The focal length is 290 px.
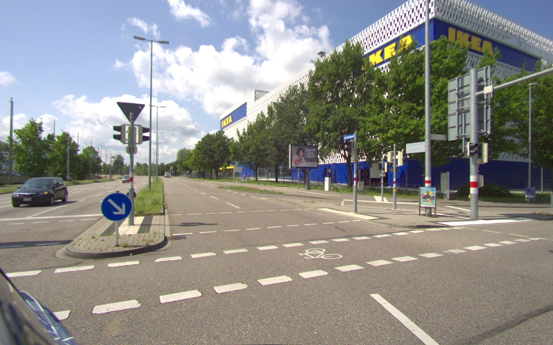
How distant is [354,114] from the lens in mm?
33853

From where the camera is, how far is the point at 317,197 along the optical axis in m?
28.8

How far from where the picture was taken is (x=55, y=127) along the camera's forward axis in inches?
2096

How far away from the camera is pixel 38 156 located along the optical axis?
4745cm

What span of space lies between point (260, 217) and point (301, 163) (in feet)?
72.6

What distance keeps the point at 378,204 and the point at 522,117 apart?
16464mm

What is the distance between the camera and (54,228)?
1045 centimetres

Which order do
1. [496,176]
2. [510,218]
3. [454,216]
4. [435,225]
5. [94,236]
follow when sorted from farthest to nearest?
[496,176]
[454,216]
[510,218]
[435,225]
[94,236]

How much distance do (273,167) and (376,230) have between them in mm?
47095

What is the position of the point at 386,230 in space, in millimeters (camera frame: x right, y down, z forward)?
(3837, 1943, 9680)

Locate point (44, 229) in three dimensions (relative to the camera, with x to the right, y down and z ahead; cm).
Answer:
(-817, 204, 1032)

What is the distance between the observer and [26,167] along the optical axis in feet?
153

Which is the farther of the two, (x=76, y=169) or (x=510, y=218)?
(x=76, y=169)

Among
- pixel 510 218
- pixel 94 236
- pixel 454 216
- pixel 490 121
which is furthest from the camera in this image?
pixel 454 216

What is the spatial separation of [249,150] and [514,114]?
42.4 meters

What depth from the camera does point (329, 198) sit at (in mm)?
27880

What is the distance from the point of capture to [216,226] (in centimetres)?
1076

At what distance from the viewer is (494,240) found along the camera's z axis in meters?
8.26

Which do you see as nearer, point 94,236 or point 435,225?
point 94,236

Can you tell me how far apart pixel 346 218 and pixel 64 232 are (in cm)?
1086

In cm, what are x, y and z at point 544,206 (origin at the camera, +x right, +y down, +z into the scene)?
(2259, 281, 2383)

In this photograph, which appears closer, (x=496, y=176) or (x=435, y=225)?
(x=435, y=225)

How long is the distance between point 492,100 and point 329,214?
8.27 metres
